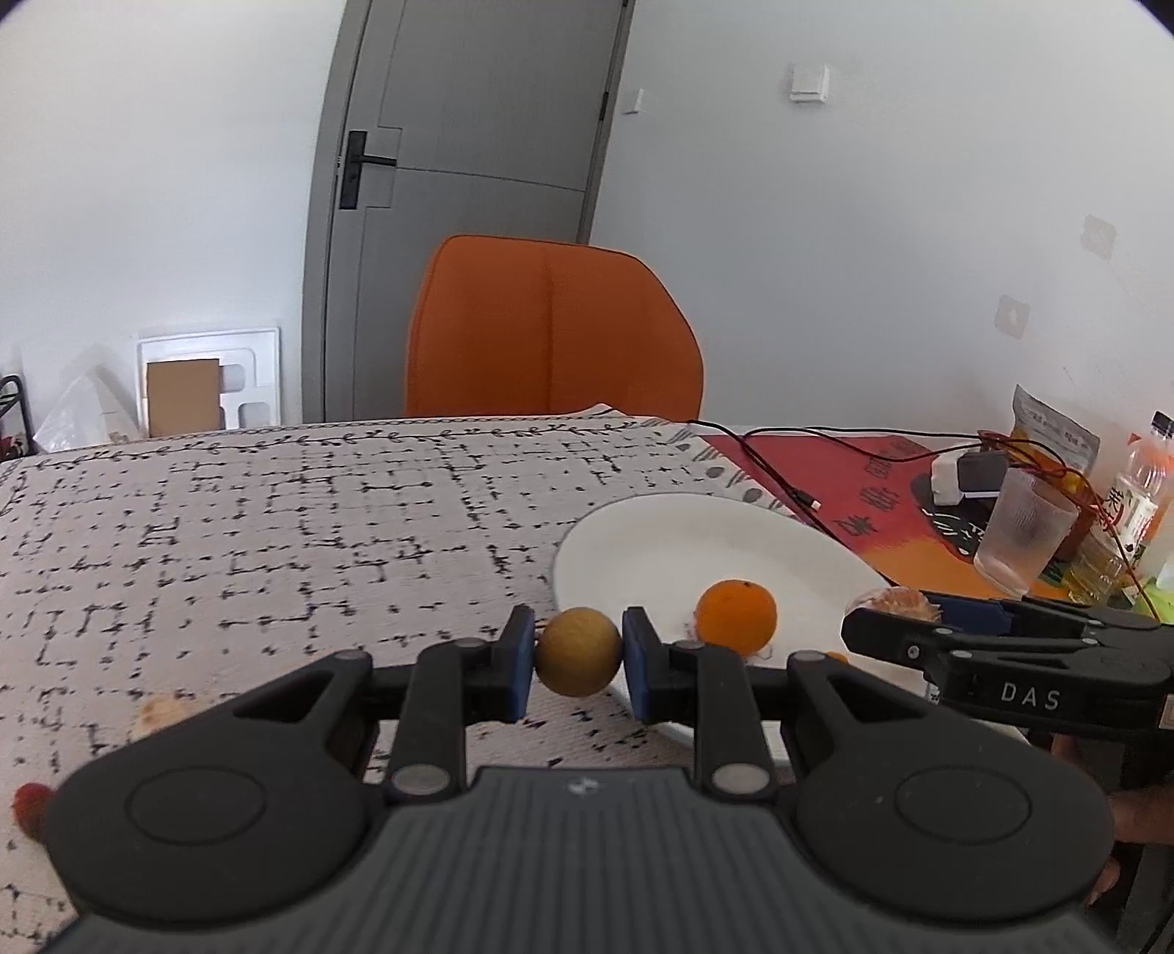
the round yellow fruit seen at (580, 647) grasp width	2.1 cm.
nearest to cam (the orange seen at (735, 614)|the round yellow fruit seen at (580, 647))	The round yellow fruit.
